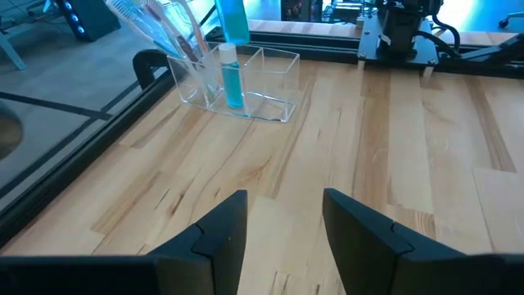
Query: How far forward must the end effector still travel before its fingertips draw level with the white cap at (226, 47)?
Result: In the pointing direction, the distance still to close between the jaws and the white cap at (226, 47) is 27.7 centimeters.
Query: Move the jaws to point at the white cap at (226, 47): how far each way?
Result: Getting the TCP in line with the white cap at (226, 47) takes 6.0 centimeters to the left and 6.3 centimeters up.
